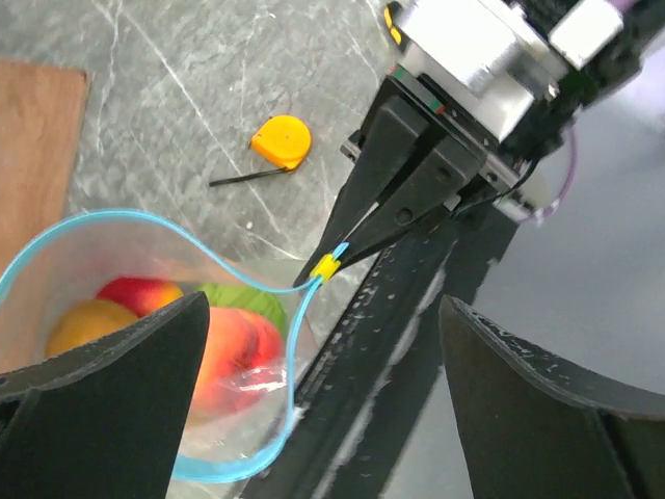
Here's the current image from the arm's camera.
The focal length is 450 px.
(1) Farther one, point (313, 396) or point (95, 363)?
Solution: point (313, 396)
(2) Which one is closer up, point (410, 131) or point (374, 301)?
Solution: point (410, 131)
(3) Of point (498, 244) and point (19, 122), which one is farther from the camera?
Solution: point (498, 244)
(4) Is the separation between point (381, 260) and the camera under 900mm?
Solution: yes
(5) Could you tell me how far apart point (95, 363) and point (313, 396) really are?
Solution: 374mm
